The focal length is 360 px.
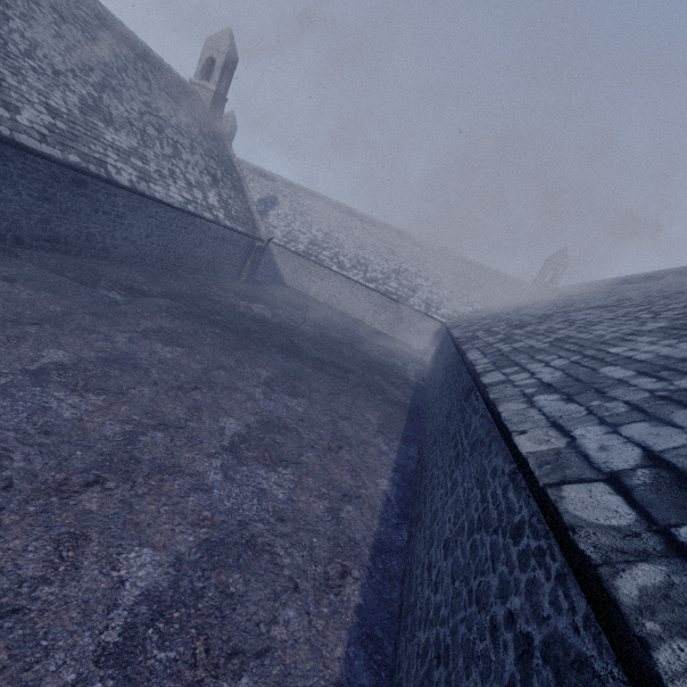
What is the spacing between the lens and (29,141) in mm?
9902

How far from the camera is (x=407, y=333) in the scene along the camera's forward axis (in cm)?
3046

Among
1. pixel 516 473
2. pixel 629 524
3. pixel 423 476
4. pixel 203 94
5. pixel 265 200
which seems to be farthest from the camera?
pixel 265 200

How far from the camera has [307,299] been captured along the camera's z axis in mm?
28745

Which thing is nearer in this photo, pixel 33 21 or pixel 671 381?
pixel 671 381

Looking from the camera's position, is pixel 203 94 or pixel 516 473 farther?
pixel 203 94

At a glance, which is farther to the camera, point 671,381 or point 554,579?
point 671,381

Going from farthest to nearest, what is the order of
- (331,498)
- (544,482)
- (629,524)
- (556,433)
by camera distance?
1. (331,498)
2. (556,433)
3. (544,482)
4. (629,524)

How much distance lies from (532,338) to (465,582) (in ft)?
20.7

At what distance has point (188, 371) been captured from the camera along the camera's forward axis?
26.9ft

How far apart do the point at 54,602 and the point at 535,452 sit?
419cm

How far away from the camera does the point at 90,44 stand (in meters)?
13.9

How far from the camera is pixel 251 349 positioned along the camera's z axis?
37.8 ft

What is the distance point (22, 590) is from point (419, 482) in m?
6.11

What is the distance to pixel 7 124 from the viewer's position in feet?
31.2

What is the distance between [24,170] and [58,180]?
94 centimetres

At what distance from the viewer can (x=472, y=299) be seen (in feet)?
103

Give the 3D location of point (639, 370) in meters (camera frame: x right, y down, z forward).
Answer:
(3.19, 0.29, 3.94)

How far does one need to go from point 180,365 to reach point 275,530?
15.9ft

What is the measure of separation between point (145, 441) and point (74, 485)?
1.23m

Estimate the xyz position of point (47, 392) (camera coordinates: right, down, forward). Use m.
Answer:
(-4.50, 0.75, 5.48)

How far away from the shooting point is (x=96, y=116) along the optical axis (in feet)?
41.9

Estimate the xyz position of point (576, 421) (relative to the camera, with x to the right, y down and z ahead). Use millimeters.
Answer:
(2010, 676, 3149)
